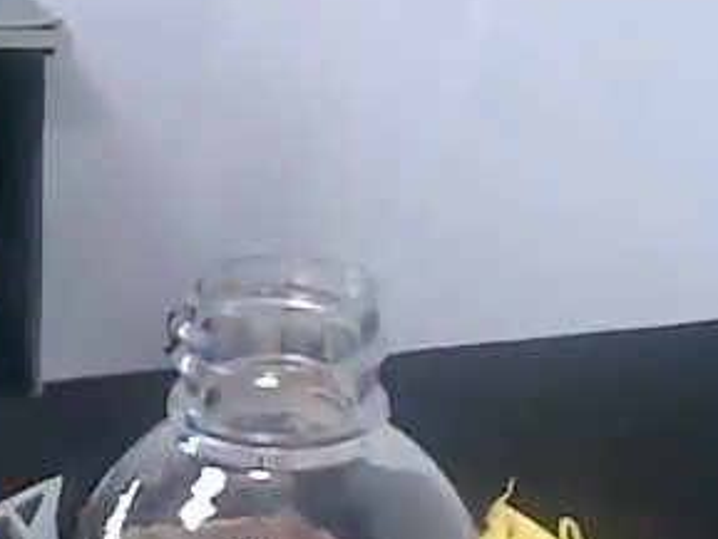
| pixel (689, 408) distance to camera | 561 mm |
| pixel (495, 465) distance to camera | 490 mm |
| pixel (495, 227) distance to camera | 1116 mm |
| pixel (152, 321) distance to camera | 1766 mm |
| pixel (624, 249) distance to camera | 964 mm |
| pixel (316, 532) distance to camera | 109 mm |
